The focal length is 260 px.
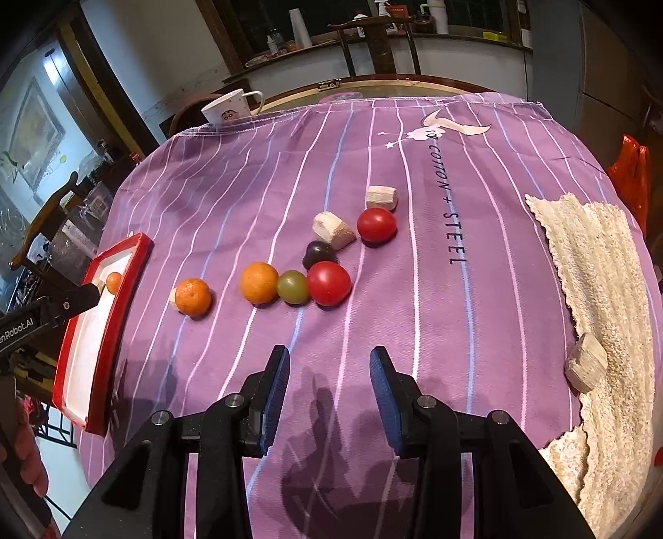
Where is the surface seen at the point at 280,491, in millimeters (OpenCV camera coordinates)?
(-32, 140, 129)

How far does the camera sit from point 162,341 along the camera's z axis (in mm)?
227

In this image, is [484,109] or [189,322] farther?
[484,109]

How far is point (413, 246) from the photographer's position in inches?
8.04

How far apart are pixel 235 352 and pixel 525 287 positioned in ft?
0.806

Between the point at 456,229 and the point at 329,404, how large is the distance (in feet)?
0.584

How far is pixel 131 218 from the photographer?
0.409 metres

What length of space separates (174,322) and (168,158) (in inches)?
17.81

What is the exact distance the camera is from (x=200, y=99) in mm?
1337

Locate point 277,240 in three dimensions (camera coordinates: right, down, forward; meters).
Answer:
(-0.051, -0.046, 0.255)

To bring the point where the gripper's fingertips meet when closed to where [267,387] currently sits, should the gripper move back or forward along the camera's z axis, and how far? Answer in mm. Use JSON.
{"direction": "back", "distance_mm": 48}

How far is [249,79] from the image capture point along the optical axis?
4.082ft

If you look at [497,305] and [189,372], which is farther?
[189,372]

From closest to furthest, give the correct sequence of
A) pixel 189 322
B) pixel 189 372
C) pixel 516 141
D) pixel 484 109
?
1. pixel 189 372
2. pixel 189 322
3. pixel 516 141
4. pixel 484 109

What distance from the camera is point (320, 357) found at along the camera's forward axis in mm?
177

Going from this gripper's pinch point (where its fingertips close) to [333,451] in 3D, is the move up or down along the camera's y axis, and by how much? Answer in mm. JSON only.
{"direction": "down", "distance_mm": 71}

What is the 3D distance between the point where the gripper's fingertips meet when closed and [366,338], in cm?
5.4

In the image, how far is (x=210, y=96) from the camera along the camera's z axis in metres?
1.333

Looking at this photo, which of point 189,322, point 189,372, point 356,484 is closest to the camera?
point 356,484

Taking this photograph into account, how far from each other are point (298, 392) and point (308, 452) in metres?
0.044

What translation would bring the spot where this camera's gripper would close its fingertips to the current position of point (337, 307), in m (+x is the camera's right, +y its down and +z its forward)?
(0.007, -0.019, 0.066)

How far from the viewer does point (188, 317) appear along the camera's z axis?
0.234m

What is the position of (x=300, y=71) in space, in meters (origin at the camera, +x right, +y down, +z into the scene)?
(-0.167, -1.361, 1.190)

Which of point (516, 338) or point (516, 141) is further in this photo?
point (516, 141)

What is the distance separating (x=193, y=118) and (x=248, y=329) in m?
2.028

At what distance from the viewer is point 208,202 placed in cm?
34.3

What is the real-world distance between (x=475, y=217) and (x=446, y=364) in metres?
0.141
